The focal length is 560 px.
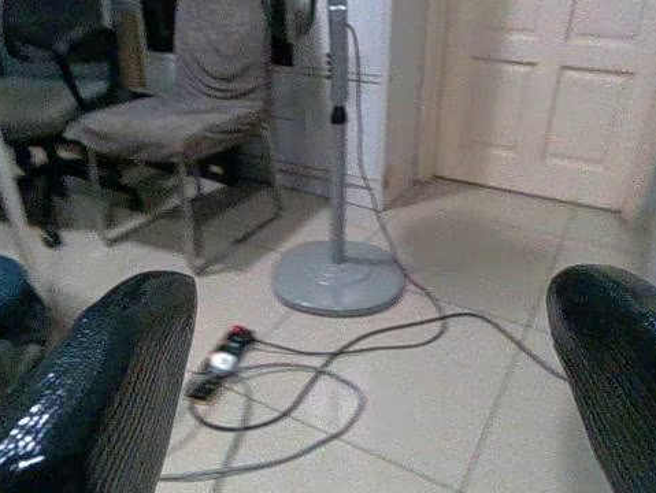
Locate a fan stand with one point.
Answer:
(337,274)

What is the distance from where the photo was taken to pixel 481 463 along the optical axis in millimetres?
1027

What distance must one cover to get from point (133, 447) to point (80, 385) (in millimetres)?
12

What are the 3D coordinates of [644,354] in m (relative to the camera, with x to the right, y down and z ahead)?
(0.042, 0.014, 0.074)

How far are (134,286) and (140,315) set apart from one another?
0.035 feet

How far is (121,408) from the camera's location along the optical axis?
6.7cm

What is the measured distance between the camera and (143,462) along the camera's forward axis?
75 millimetres

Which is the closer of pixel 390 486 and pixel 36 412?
pixel 36 412

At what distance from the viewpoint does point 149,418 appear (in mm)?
77

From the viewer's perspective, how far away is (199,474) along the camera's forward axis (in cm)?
101.4

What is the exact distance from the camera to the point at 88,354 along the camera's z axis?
0.226 feet

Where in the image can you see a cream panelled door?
(566, 51)

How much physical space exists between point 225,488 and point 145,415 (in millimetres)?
1007

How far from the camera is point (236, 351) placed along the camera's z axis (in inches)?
49.67

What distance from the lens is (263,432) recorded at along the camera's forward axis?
3.584 feet

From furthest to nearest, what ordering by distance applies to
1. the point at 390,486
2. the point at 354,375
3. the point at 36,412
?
the point at 354,375, the point at 390,486, the point at 36,412

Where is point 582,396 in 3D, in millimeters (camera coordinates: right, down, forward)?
(41, 24, 90)

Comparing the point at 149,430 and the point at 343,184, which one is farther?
the point at 343,184

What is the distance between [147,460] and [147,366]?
0.044 feet
